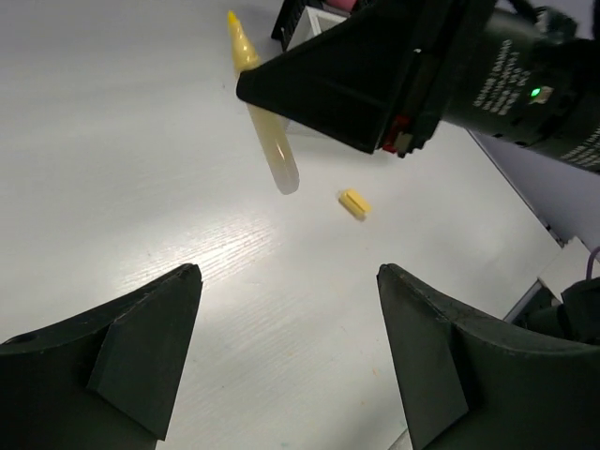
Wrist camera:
[request] So how far away from us is the point at column 62, row 233 in this picture? Reply in plain English.
[reply] The camera is 351 millimetres from the point at column 62, row 233.
[request] i need the depth for the point at column 492, row 231
Reply in plain English.
[reply] Roughly 629 millimetres from the viewpoint.
[request] depth from camera for the point at column 118, row 423
Reply in plain English.
[reply] Close to 86 millimetres.
[request] how far away is the point at column 320, row 240 from the camera in this shot
Reply in plain English.
[reply] About 474 millimetres from the camera.
[request] Measure the straight-line distance from the point at column 559, row 222 to the point at column 118, row 423. Reply in plain English.
[reply] My estimate is 871 millimetres.
